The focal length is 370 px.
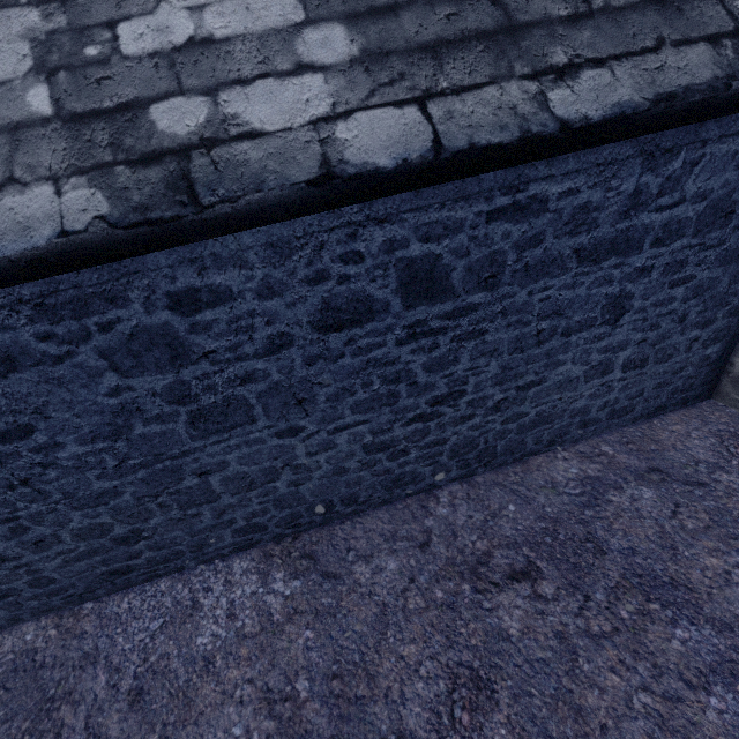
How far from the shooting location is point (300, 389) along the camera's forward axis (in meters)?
2.64

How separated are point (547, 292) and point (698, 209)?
119cm

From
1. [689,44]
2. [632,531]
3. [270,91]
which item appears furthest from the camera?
[632,531]

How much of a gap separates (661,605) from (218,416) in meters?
3.35

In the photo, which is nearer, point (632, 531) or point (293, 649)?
point (293, 649)

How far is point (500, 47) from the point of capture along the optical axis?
2.05 m

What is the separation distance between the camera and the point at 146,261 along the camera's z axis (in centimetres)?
200

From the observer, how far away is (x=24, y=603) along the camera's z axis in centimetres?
312

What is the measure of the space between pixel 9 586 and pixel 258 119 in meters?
3.96

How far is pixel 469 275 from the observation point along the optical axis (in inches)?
97.5

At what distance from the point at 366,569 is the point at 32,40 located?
400cm

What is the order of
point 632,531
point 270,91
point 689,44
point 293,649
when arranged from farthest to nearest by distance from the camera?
point 632,531 → point 293,649 → point 689,44 → point 270,91

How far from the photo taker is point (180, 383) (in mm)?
2395

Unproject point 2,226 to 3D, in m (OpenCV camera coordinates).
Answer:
(-1.66, -0.65, 1.67)

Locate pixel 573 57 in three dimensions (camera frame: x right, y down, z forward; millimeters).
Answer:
(1132, -1735, 2053)

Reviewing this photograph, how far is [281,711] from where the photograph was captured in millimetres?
2451

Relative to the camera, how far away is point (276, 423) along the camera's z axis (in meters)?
2.75

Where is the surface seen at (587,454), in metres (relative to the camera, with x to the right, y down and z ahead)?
(2.15, 0.84, 3.65)

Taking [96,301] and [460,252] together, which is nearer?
[96,301]

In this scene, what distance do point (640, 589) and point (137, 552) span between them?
3933 mm

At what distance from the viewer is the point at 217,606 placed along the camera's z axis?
3.07m

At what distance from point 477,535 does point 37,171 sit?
12.3ft
